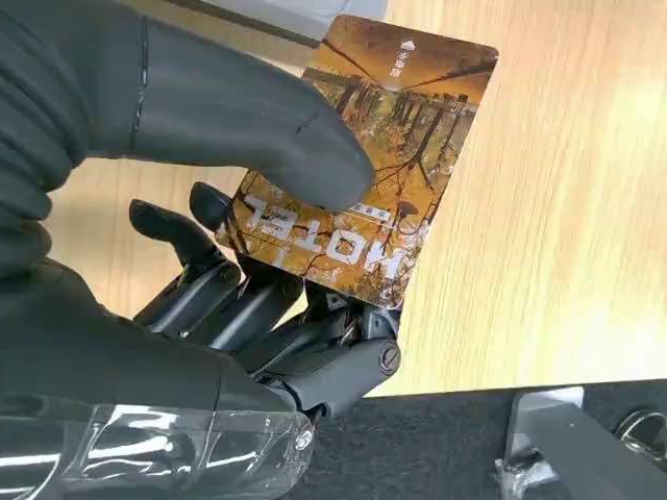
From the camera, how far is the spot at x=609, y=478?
The spot at x=609, y=478 is at a depth of 109.2 centimeters.
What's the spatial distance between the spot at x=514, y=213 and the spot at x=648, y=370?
A straight line from the spot at x=514, y=213 to the spot at x=648, y=370 would be 22.8 centimeters long.
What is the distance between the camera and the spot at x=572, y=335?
Along the camera's viewing axis, the spot at x=572, y=335 is 33.3 centimeters out.
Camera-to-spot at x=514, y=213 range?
The spot at x=514, y=213 has a depth from the camera of 29.1 centimeters.
